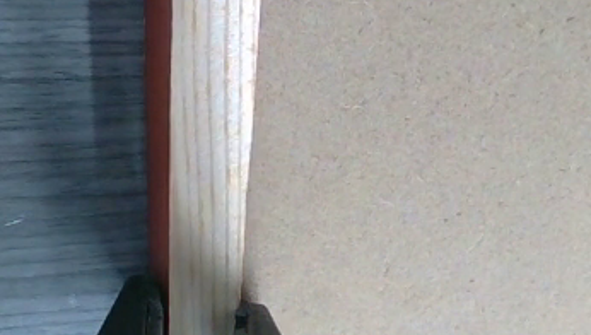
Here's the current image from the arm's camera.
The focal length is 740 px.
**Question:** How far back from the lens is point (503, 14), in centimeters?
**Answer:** 13.9

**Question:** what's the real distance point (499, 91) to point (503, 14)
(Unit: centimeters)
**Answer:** 1.6

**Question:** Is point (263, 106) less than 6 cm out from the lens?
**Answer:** no

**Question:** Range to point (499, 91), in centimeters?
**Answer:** 14.8

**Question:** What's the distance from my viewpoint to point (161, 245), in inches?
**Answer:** 5.4

